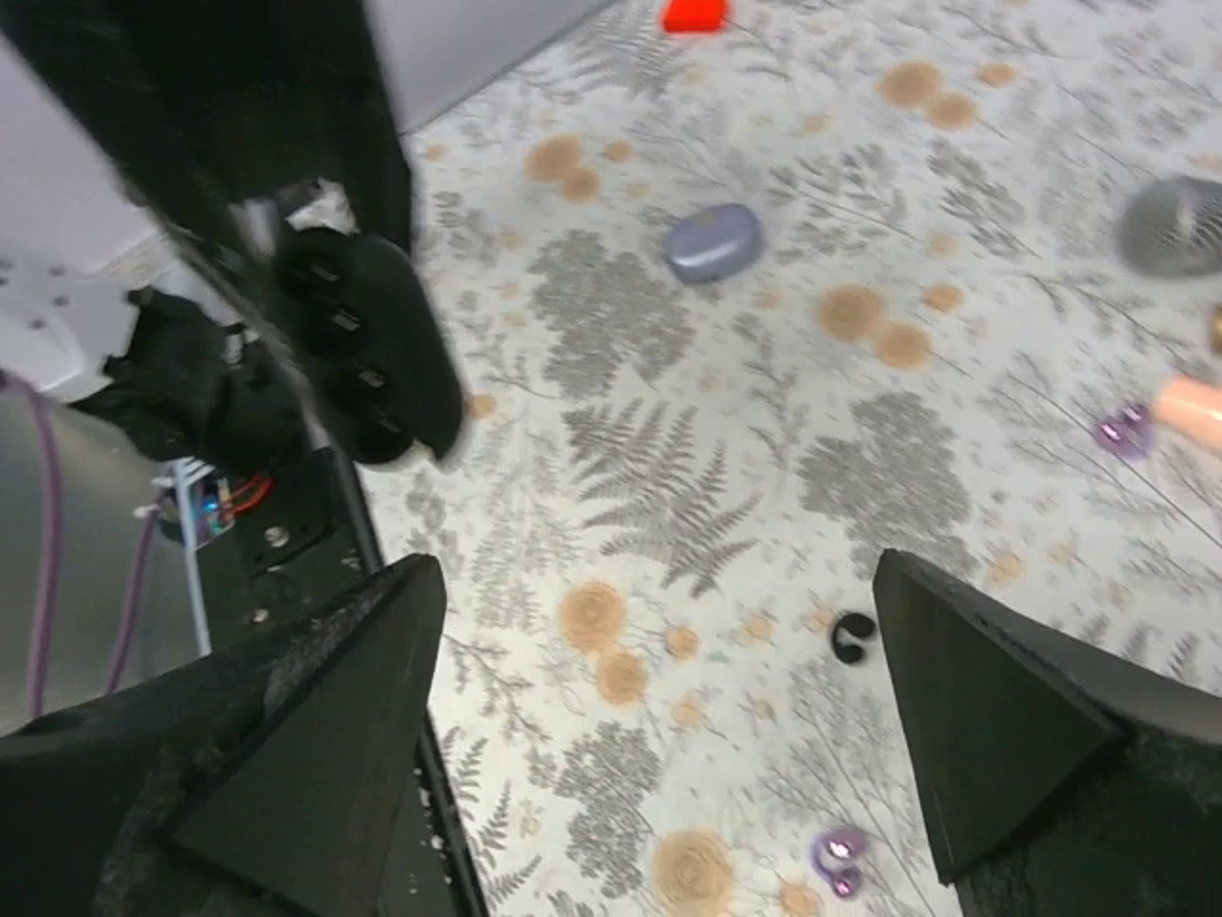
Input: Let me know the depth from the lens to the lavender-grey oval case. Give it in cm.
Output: 52.5 cm
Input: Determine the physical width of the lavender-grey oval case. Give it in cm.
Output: 6.3 cm
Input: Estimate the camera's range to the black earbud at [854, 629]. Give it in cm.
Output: 42.1 cm
